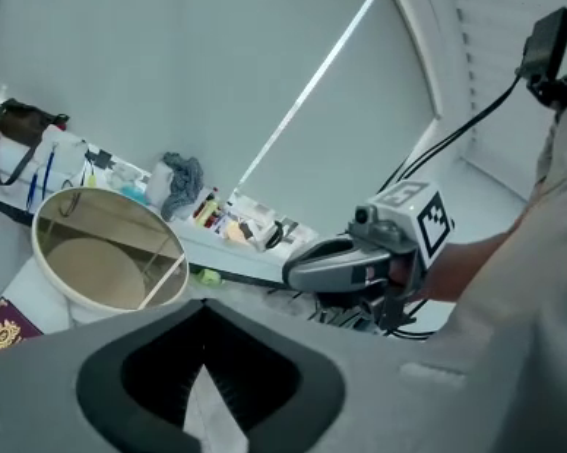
What is the depth value of the spot at x=332, y=252?
Roughly 25.6 cm
How far are the spot at x=122, y=257 and the spot at x=117, y=110 from each other?
Roughly 76.6 cm
Which is at less depth: the spot at x=401, y=265 or the spot at x=253, y=215?
The spot at x=401, y=265
Can you see whether the spot at x=122, y=257 or the spot at x=300, y=124 is farther from the camera?
The spot at x=300, y=124
Work out whether the spot at x=117, y=110 or the spot at x=297, y=282 is the more distant one.
The spot at x=117, y=110
Between the spot at x=253, y=215 and the spot at x=300, y=124, how far is it?
Roughly 76.4 cm
Let me check the distance from the spot at x=401, y=265 to the spot at x=332, y=252.
Roughly 7.2 cm
